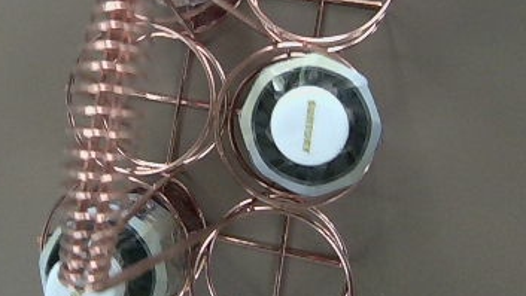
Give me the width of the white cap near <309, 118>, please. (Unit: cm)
Approximately 2.9 cm.
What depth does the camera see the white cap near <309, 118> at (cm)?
The white cap near <309, 118> sits about 26.5 cm away.
